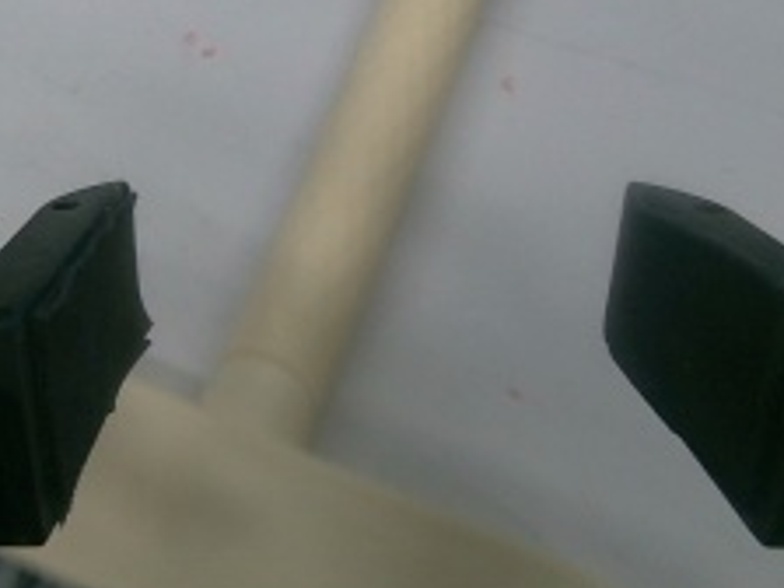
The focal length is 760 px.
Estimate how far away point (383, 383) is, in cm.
15.2
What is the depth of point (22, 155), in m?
0.171
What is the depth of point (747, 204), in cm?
17.7
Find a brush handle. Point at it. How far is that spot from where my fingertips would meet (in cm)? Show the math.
Where the fingertips would meet: pixel (373, 254), depth ≈ 11.2 cm
Brush handle: pixel (323, 260), depth ≈ 15.5 cm
Ahead = object depth - fingertip depth = 15.5 - 11.2 = 4.3 cm
Right of the fingertips ≈ -0.7 cm
Down from the fingertips ≈ 0.4 cm
Straight-line distance = √(ahead² + right² + down²) = √(4.3² + (-0.7)² + 0.4²) = 4.4 cm
